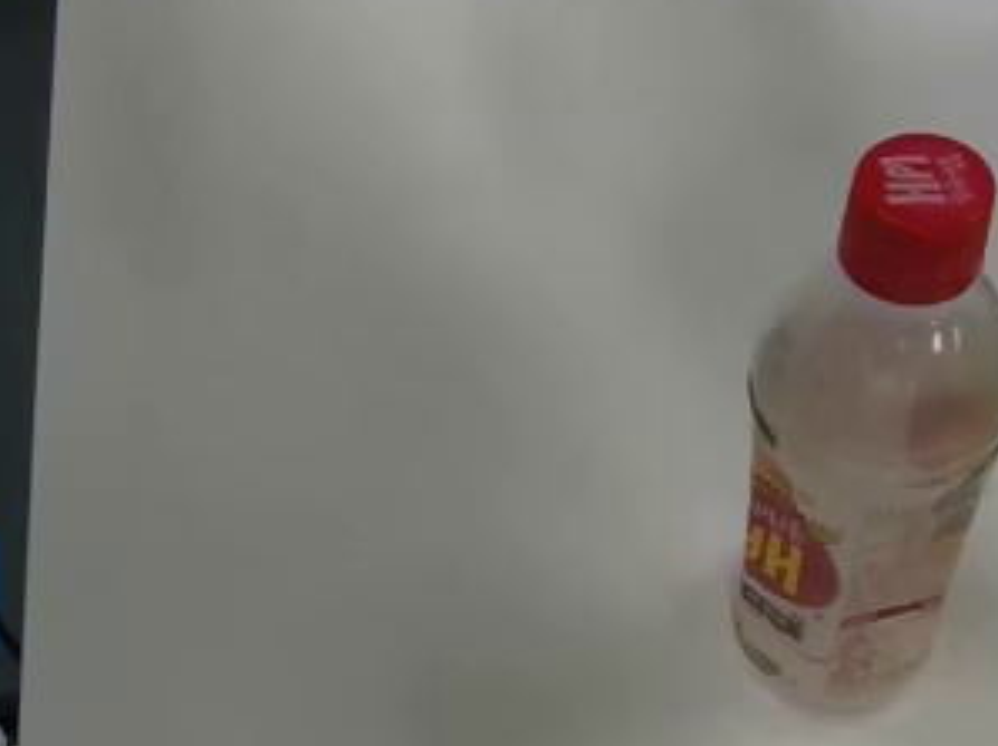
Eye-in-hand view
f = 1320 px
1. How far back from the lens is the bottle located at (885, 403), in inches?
Depth: 11.9 inches.
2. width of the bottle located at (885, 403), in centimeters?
Best guess: 6.1 centimeters.
